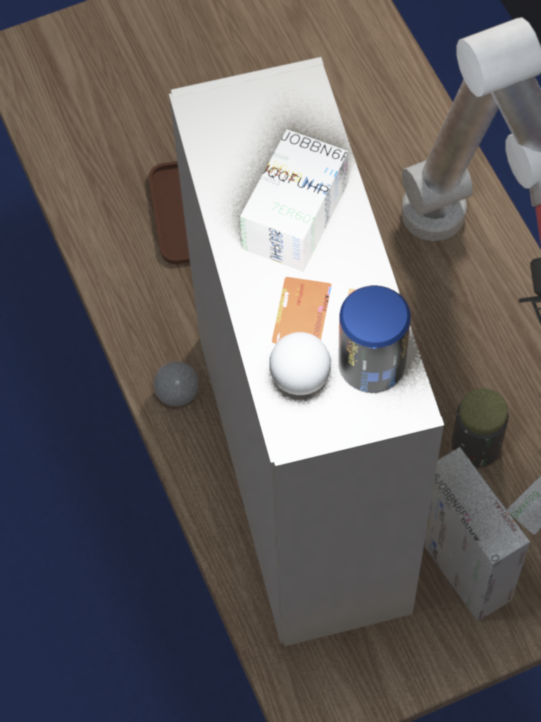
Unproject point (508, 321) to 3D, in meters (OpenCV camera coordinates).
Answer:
(0.361, -0.060, 2.544)

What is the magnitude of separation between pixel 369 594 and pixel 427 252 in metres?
0.63

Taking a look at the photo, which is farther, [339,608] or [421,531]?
[339,608]

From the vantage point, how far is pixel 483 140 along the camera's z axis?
3.81 meters

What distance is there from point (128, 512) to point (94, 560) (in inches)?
4.82

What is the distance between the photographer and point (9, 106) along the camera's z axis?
2.75 metres

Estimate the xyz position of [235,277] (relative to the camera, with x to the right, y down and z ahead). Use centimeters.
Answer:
(-3.9, -9.3, 187.4)

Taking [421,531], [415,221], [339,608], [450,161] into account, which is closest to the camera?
[421,531]

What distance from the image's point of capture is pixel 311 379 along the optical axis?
5.768 feet

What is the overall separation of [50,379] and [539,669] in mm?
1175

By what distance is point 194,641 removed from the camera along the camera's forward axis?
10.757 ft

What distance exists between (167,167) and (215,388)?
0.44 meters

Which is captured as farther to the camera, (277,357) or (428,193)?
(428,193)

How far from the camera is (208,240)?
6.293ft

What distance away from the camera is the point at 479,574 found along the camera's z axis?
220.4 cm

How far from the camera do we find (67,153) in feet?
8.87

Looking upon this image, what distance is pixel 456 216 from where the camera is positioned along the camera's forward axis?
101.97 inches
